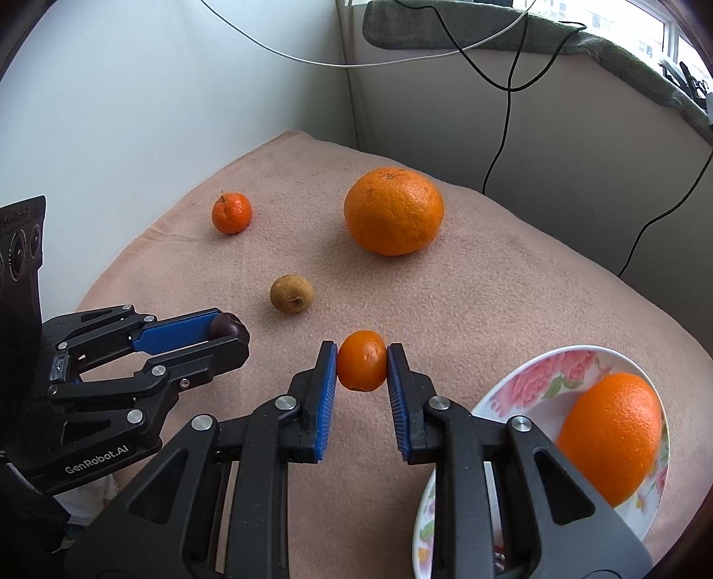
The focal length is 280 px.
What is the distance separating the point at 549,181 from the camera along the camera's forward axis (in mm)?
271

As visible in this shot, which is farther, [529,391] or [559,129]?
[559,129]

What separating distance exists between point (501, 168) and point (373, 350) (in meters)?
0.33

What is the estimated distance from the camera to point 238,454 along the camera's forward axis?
2.46 inches

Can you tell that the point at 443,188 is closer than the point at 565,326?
No

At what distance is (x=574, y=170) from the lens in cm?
23.5

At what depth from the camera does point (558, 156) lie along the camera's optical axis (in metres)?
0.24

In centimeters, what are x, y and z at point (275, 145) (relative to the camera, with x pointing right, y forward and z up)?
(-11.2, 32.9, 18.4)

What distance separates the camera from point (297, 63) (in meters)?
0.29

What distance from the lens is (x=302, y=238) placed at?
0.738 ft

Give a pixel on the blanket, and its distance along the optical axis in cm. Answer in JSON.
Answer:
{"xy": [513, 312], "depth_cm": 16.5}

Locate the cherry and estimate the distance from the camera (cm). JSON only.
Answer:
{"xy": [228, 325], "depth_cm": 13.4}

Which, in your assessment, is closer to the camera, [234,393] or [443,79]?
[234,393]

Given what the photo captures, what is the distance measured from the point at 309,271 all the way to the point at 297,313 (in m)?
0.04

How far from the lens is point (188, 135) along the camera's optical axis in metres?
0.24

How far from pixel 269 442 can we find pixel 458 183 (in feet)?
1.35

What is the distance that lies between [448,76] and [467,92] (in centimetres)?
3.4

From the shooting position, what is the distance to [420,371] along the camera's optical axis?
15.2 centimetres

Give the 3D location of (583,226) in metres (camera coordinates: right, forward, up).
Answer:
(0.300, 0.268, 0.073)
